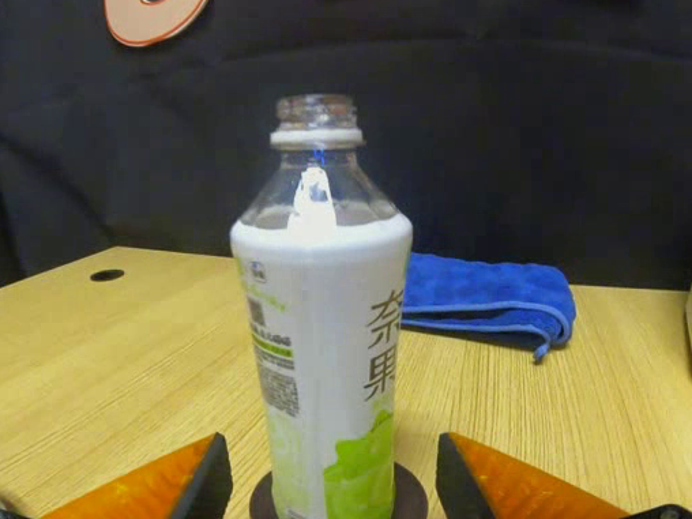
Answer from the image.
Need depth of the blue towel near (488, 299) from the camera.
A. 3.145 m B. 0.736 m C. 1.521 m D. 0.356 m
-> D.
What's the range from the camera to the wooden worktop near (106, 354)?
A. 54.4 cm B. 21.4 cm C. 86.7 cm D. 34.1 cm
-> D.
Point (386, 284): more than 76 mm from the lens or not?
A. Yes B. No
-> A.
